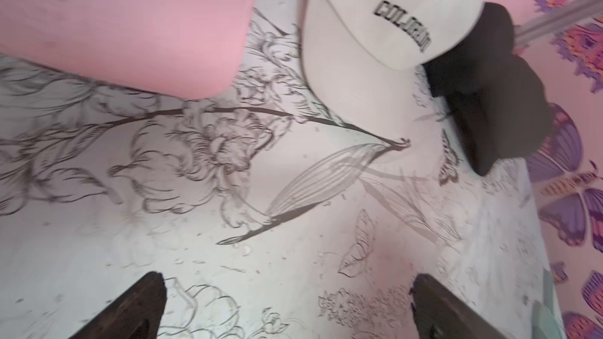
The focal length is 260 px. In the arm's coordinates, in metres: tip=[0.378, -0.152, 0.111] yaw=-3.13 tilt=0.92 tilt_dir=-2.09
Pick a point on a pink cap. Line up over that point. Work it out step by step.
Pink cap: pixel (118, 1)
Going straight down, the gripper lands at: (209, 259)
Offset right in the image ~ -0.073 m
Offset up in the image ~ 0.125 m
Image right, in the arm's axes = (cos(yaw), sin(yaw)) = (cos(-3.13), sin(-3.13)) = (-1.000, -0.012)
Image up, in the arm's axes = (-sin(yaw), cos(yaw)) = (0.012, -1.000)
Move = offset right * image right + offset up * image up = -0.073 * (-1.000, -0.012) + 0.125 * (0.012, -1.000) = (0.074, -0.124) m
Target = tip + move = (0.378, -0.152) + (0.074, -0.124) = (0.452, -0.276) m
Distance to move = sqrt(0.074**2 + (-0.124)**2) = 0.144 m
Lined up already (within 0.02 m)? 0.144 >= 0.02, so no
